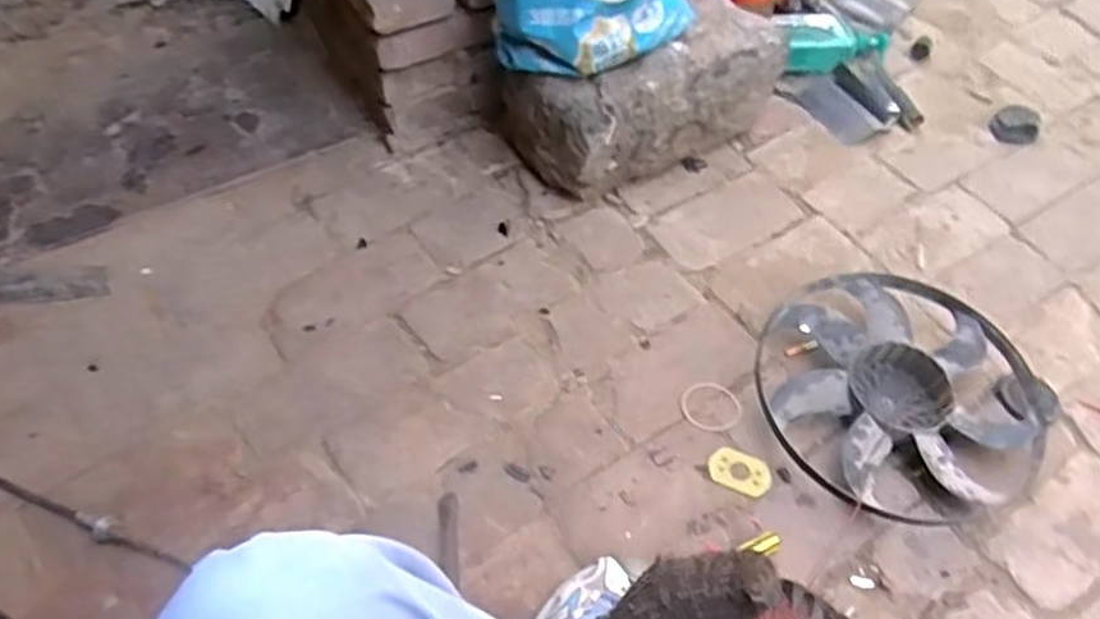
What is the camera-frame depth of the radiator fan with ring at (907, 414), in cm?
101.2
